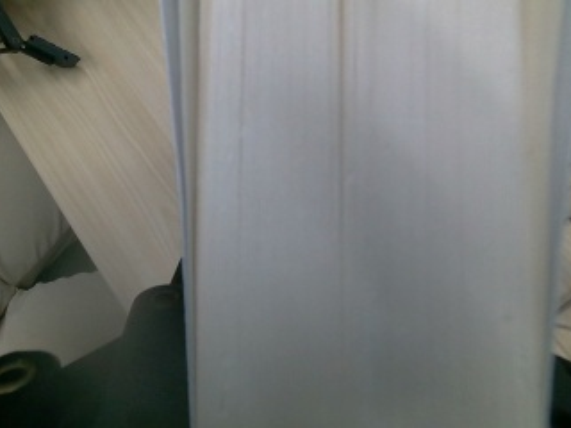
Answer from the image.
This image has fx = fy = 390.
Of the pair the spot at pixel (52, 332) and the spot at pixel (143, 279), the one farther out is the spot at pixel (52, 332).
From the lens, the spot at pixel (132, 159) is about 32 cm away.
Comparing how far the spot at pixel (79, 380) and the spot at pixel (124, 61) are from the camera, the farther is the spot at pixel (124, 61).
